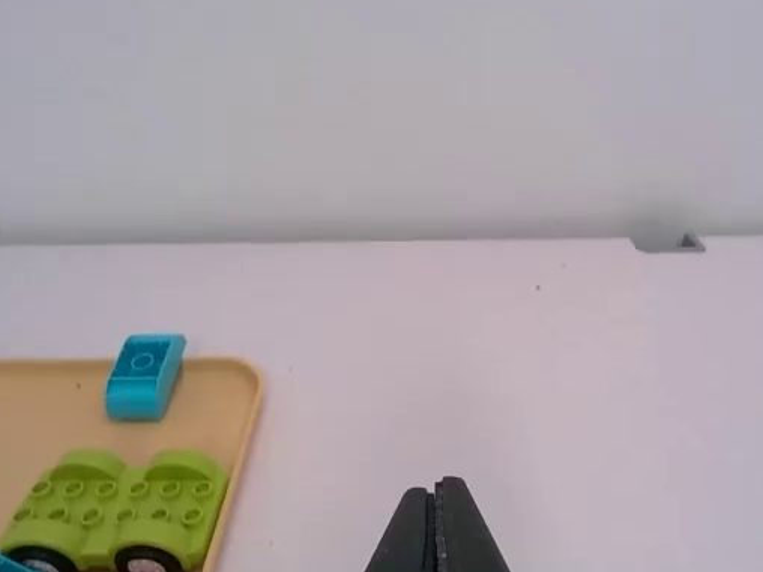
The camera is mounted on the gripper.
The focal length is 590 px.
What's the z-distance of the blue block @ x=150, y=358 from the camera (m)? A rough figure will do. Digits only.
0.37
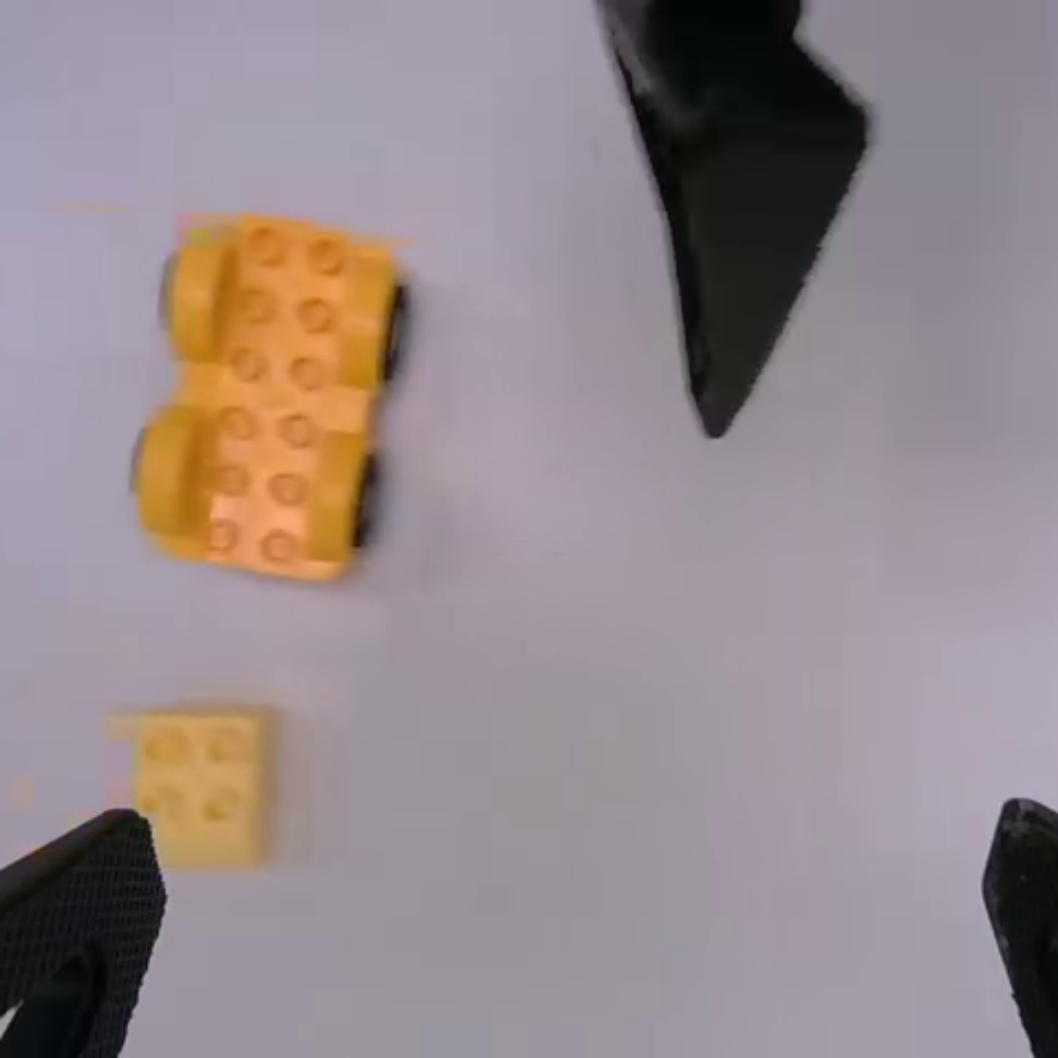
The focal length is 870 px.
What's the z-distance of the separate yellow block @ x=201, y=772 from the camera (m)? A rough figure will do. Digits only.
0.23
